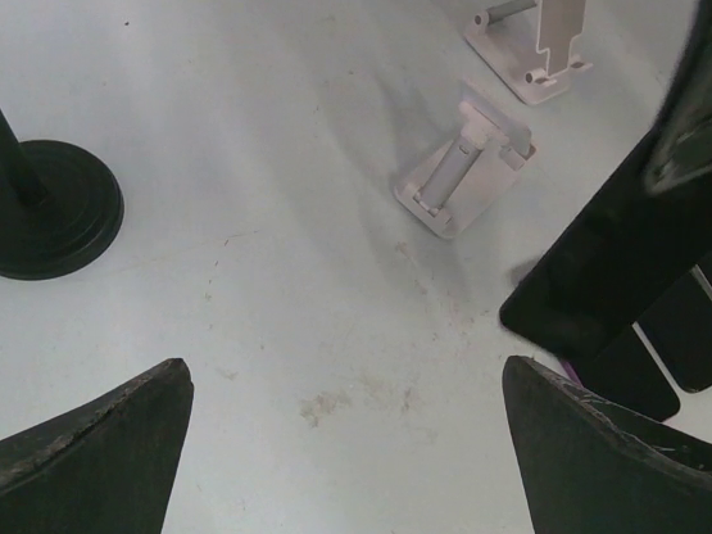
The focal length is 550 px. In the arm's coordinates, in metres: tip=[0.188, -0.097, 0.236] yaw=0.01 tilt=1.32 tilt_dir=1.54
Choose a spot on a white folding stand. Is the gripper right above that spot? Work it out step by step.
White folding stand: pixel (453, 185)
Spot straight below the gripper: (288, 477)
Gap right in the image ≈ 0.115 m
Gap up in the image ≈ 0.210 m
Image right, in the arm's axes = (cos(yaw), sin(yaw)) = (cos(0.01), sin(0.01)) = (1.000, 0.010)
Image up, in the arm's axes = (-sin(yaw), cos(yaw)) = (-0.010, 1.000)
Move = gap right × image right + gap up × image up = 0.115 × (1.000, 0.010) + 0.210 × (-0.010, 1.000) = (0.113, 0.211) m
Goal = tip + move = (0.188, -0.097) + (0.113, 0.211) = (0.301, 0.114) m
Length of the move = √(0.113² + 0.211²) = 0.239 m
Lined up (within 0.02 m)? 0.239 ≥ 0.02, so no
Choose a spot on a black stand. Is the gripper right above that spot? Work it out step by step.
Black stand: pixel (39, 200)
Spot straight below the gripper: (288, 477)
Gap right in the image ≈ -0.184 m
Gap up in the image ≈ 0.182 m
Image right, in the arm's axes = (cos(yaw), sin(yaw)) = (cos(0.01), sin(0.01)) = (1.000, 0.010)
Image up, in the arm's axes = (-sin(yaw), cos(yaw)) = (-0.010, 1.000)
Move = gap right × image right + gap up × image up = -0.184 × (1.000, 0.010) + 0.182 × (-0.010, 1.000) = (-0.186, 0.180) m
Goal = tip + move = (0.188, -0.097) + (-0.186, 0.180) = (0.002, 0.083) m
Length of the move = √((-0.186)² + 0.180²) = 0.259 m
Lined up (within 0.02 m)? 0.259 ≥ 0.02, so no
